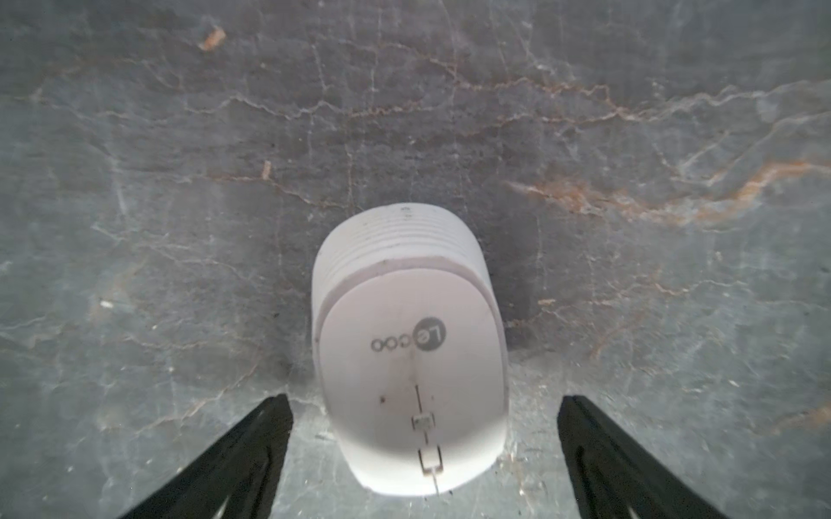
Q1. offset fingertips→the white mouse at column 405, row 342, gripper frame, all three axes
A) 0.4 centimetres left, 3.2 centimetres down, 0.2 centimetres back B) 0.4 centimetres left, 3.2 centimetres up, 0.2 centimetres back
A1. B)

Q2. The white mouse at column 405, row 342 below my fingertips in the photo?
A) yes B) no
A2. B)

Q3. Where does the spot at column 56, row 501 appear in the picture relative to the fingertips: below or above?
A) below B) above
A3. A)

